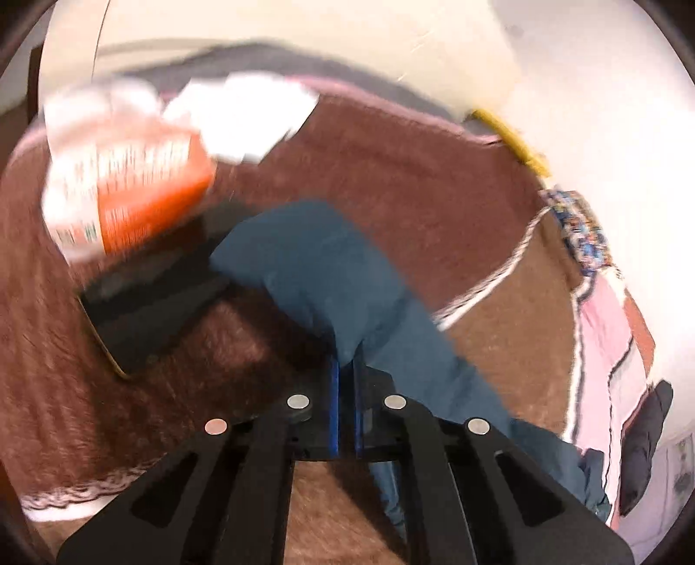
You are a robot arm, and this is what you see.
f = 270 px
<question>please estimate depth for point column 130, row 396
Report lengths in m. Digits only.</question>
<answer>0.096</answer>
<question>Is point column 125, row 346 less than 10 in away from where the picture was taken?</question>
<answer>yes</answer>
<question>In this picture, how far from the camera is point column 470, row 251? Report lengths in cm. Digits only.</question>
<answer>33.4</answer>
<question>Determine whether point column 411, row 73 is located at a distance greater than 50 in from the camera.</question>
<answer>no</answer>
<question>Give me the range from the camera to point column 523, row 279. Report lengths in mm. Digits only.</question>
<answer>416</answer>
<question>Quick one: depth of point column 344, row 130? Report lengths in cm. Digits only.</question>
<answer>28.3</answer>
